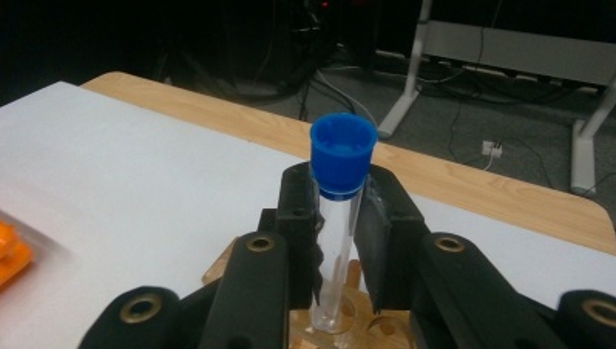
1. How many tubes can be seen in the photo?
There is one tube.
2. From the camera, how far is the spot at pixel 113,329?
0.051m.
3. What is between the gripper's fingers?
A clear tube with a blue cap
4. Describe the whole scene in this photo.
A black two-fingered gripper is working over a table with a white surface and a light wood edge, with a clear, blue-topped tube between its fingers and a tan holder with round holes below. Part of an orange object shows at the left edge. Beyond the table are a dark floor, loose cables and pale metal furniture legs.
